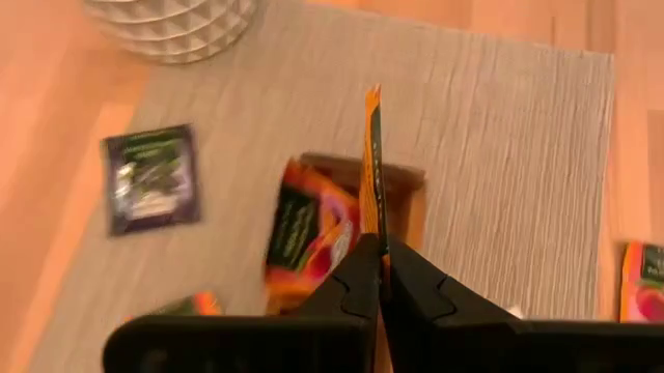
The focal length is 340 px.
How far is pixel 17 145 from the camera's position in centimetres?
25.9

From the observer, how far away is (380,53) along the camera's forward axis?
0.276m

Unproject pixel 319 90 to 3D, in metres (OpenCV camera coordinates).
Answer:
(-0.013, -0.079, 0.268)

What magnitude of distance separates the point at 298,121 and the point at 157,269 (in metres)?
0.148

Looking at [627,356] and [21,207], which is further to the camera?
[21,207]

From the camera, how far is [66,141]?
259 millimetres

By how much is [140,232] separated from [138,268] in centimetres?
2.6

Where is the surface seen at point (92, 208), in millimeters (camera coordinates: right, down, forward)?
(-179, 14, 246)

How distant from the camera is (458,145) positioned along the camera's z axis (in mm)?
256

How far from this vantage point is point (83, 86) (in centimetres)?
27.1

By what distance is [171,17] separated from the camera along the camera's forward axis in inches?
8.88

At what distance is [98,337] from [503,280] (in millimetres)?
280

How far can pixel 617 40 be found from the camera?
28.0 cm

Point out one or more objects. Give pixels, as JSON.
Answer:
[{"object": "red-orange sachet", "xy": [372, 155]}]

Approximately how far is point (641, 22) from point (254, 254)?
0.373m

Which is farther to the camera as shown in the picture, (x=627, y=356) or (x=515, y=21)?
(x=515, y=21)

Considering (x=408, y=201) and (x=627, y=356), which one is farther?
(x=408, y=201)

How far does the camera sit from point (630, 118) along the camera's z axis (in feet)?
0.860
